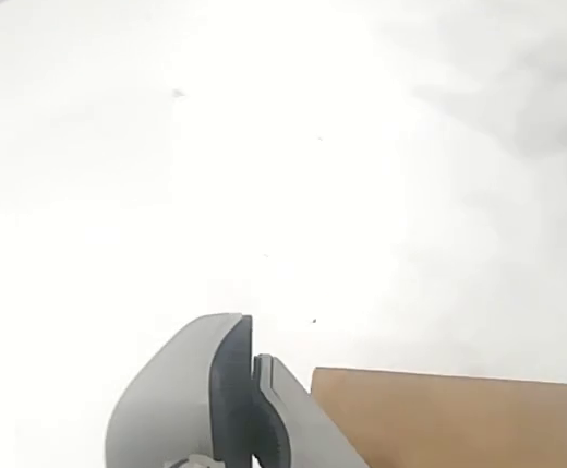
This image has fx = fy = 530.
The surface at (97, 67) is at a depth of 16 in.
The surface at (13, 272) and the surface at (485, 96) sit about 12 in from each other.
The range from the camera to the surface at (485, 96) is 12 in.
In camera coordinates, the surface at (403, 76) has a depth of 13 in.
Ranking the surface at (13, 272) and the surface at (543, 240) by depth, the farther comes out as the surface at (13, 272).
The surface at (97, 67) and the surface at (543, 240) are 12 in apart.
